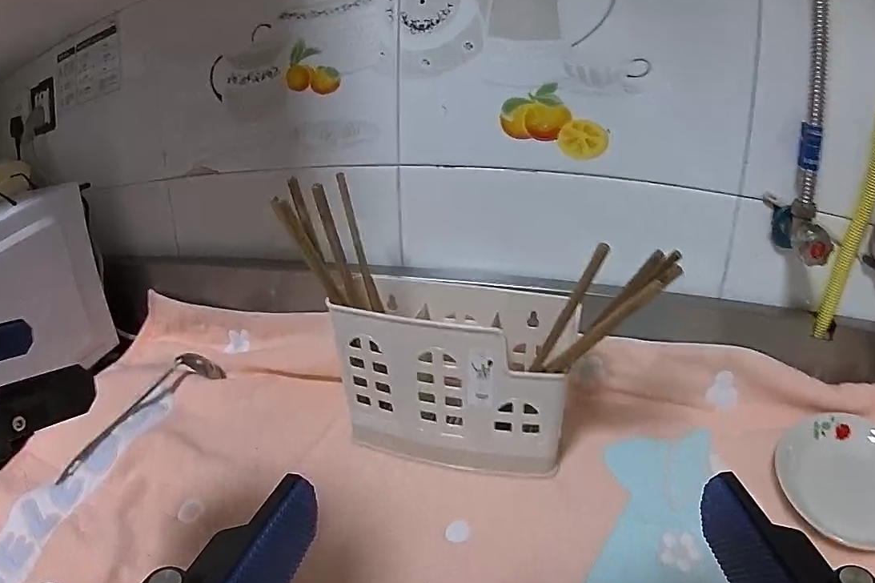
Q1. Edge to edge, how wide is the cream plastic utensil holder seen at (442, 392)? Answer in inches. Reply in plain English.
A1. The breadth of the cream plastic utensil holder seen at (442, 392) is about 7.3in.

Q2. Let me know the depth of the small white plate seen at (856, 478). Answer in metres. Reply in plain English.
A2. From the viewpoint of this photo, the small white plate seen at (856, 478) is 0.380m away.

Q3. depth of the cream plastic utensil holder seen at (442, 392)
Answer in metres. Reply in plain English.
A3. The distance from the camera to the cream plastic utensil holder seen at (442, 392) is 0.380m.

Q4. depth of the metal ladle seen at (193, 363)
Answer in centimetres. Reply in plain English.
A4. The distance between the lens and the metal ladle seen at (193, 363) is 47.8cm.

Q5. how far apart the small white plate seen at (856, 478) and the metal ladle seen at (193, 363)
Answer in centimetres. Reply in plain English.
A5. Straight-line distance, the small white plate seen at (856, 478) to the metal ladle seen at (193, 363): 71.1cm.

